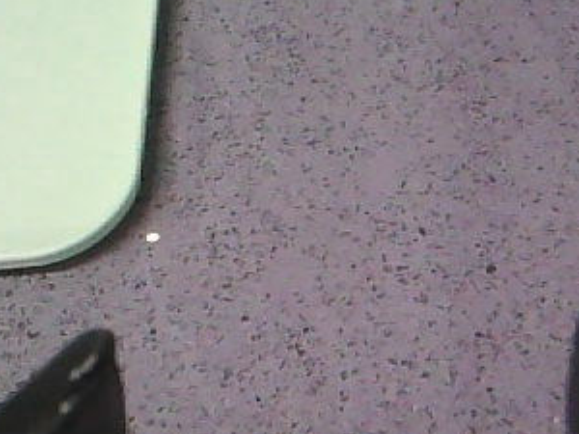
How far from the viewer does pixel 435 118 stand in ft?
1.162

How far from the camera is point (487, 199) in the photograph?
33.1 centimetres

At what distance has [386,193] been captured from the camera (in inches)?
13.28

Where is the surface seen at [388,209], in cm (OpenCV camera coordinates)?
(3.5, -0.3, 33.4)

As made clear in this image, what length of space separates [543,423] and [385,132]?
121 mm

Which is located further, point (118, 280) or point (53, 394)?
point (118, 280)

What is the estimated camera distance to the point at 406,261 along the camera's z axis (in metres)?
0.322

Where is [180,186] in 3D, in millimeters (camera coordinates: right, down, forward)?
(-40, -11, 350)

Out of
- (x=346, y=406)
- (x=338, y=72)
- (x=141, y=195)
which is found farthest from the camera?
(x=338, y=72)

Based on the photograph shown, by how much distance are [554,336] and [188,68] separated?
17.8 centimetres

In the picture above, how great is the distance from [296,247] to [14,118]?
12.8 cm

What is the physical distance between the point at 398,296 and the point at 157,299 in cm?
8.1

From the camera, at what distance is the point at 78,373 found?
10.1 centimetres

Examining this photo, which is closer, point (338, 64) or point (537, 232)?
point (537, 232)

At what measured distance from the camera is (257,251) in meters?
0.331

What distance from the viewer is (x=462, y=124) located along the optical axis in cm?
35.1

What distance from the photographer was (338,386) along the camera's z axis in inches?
11.82

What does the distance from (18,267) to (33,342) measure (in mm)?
31

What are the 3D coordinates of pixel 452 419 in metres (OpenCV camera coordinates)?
(0.049, 0.060, 0.290)

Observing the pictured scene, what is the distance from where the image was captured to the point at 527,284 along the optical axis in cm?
31.1

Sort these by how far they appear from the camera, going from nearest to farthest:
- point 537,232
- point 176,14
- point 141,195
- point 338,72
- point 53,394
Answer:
point 53,394 < point 537,232 < point 141,195 < point 338,72 < point 176,14

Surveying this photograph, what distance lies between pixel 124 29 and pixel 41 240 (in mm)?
106

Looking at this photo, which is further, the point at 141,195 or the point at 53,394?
the point at 141,195
